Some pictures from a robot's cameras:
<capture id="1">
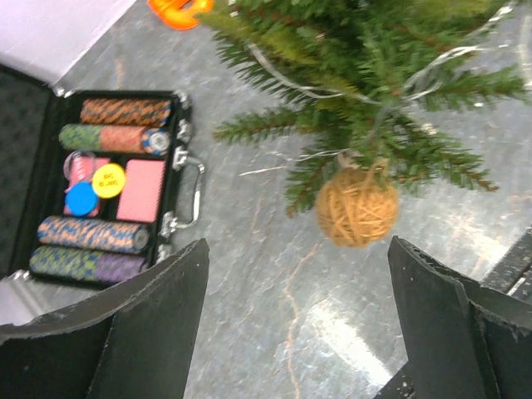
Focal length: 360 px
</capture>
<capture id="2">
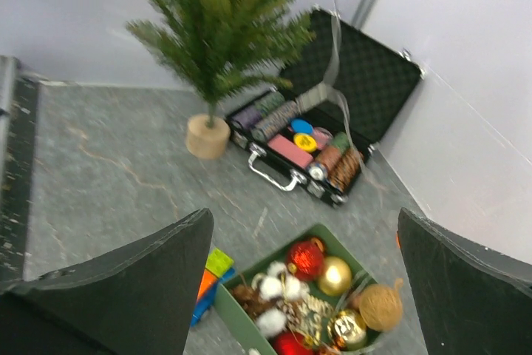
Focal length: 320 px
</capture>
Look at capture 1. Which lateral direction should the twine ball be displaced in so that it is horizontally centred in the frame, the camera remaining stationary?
Left.
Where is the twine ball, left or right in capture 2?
Right.
